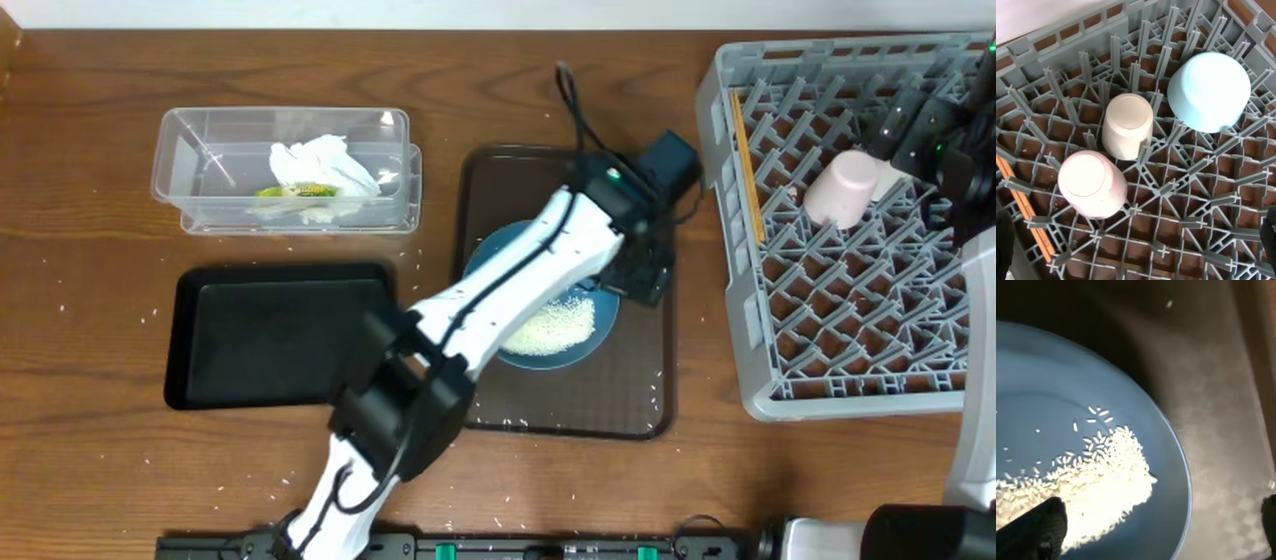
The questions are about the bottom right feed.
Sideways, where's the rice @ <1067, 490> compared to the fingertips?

left 70 millimeters

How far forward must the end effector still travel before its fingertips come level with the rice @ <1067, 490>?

around 76 millimeters

